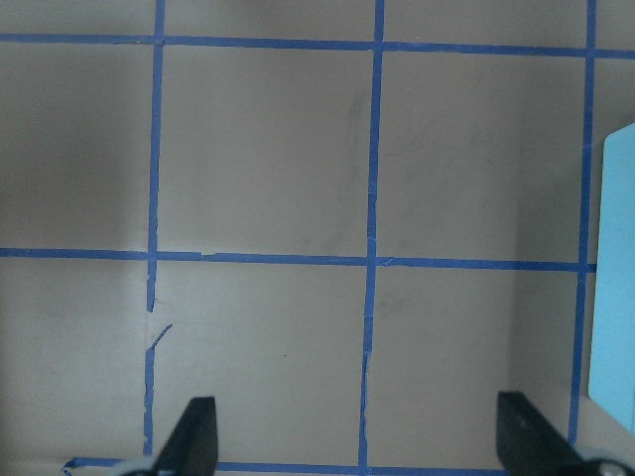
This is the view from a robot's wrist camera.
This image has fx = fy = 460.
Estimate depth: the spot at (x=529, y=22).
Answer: The camera is 0.509 metres from the spot at (x=529, y=22).
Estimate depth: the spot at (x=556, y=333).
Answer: The camera is 0.521 metres from the spot at (x=556, y=333).
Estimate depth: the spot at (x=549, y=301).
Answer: The camera is 0.519 metres from the spot at (x=549, y=301).
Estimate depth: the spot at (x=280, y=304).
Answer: The camera is 0.518 metres from the spot at (x=280, y=304).
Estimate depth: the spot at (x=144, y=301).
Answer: The camera is 0.517 metres from the spot at (x=144, y=301).
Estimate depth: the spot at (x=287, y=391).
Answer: The camera is 0.521 metres from the spot at (x=287, y=391).
